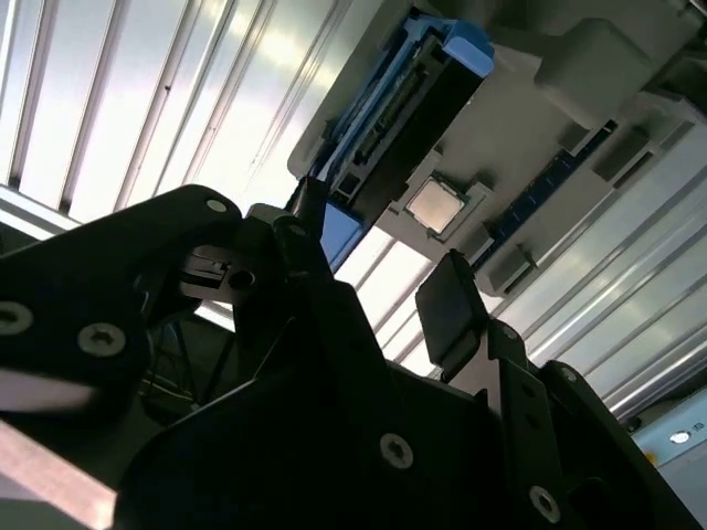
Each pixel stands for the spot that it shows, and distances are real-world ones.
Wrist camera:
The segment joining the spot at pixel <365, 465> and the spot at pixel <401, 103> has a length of 0.127 meters.
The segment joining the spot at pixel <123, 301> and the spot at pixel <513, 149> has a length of 0.293 meters.
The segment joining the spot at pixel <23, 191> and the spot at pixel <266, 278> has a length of 0.353 meters.
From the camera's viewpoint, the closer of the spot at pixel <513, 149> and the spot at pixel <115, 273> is the spot at pixel <115, 273>.
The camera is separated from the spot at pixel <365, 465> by 0.060 meters.
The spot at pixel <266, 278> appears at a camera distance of 0.103 meters.
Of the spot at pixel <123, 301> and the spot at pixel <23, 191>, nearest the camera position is the spot at pixel <123, 301>.
